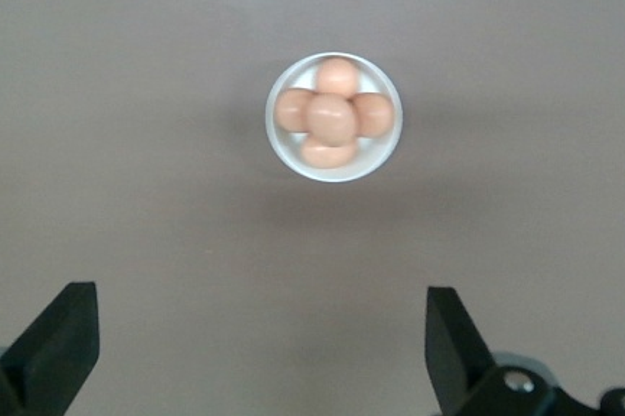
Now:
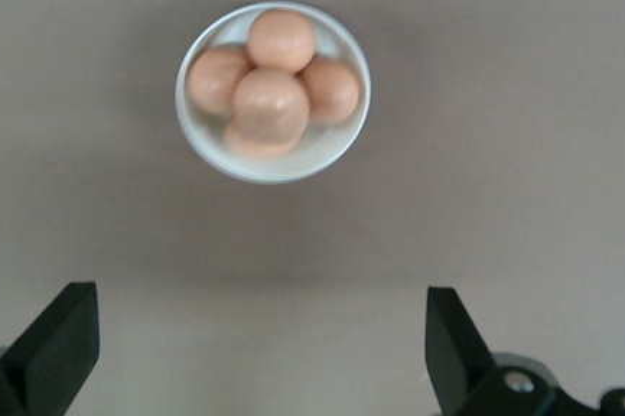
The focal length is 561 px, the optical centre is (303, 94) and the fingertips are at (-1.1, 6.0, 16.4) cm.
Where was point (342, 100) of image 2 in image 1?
[380, 117]
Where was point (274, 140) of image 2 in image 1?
[333, 145]
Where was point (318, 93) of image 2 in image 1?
[363, 113]
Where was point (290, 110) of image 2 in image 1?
[344, 121]
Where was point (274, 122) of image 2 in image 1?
[332, 128]
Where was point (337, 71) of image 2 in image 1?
[376, 98]
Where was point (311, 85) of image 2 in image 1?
[358, 108]
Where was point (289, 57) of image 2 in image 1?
[341, 86]
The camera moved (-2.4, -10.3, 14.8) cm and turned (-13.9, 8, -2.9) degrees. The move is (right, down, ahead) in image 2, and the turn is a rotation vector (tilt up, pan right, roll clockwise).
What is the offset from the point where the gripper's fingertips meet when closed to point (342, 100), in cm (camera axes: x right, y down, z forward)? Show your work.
Same point in image 1: (380, 117)
Lens distortion: small
Corrected for the turn = (380, 117) rotated by (13.9, -8, 2.9) degrees = (304, -18)
Shift in y = -18 − 100 = -118 px
Pixels from centre = -18 − 94 = -112 px
Depth = (focal length × move down − pixels from centre × move ahead) / shift = (561 × (-10.3) − (-112) × 14.8) / (-118) = (-5778.3 − (-1657.6)) / (-118) = -4120.7 / (-118) = 34.9 cm
Right of the camera = (x − centre x) × depth / focal length = (342 − 303) × 34.9 / 561 = 2.4 cm
Down from the camera = (y − centre y) × depth / focal length = (100 − 94) × 34.9 / 561 = 0.4 cm
From the fingertips = (right, down, depth) − fingertips = (2.4, 0.4, 34.9) − (-1.1, 6.0, 16.4) = (3.5, -5.6, 18.5) cm
If I closed now, would that point be between the fingertips? no
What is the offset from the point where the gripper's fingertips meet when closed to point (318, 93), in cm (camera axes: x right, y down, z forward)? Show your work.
Same point in image 1: (363, 113)
Lens distortion: small
Corrected for the turn = (363, 113) rotated by (13.9, -8, 2.9) degrees = (287, -24)
Shift in y = -24 − 93 = -117 px
Pixels from centre = -24 − 94 = -118 px
Depth = (focal length × move down − pixels from centre × move ahead) / shift = (561 × (-10.3) − (-118) × 14.8) / (-117) = (-5778.3 − (-1746.4)) / (-117) = -4031.9 / (-117) = 34.5 cm
Right of the camera = (x − centre x) × depth / focal length = (318 − 303) × 34.5 / 561 = 0.9 cm
Down from the camera = (y − centre y) × depth / focal length = (93 − 94) × 34.5 / 561 = -0.1 cm
From the fingertips = (right, down, depth) − fingertips = (0.9, -0.1, 34.5) − (-1.1, 6.0, 16.4) = (2.0, -6.1, 18.1) cm
If I closed now, would that point be between the fingertips? no
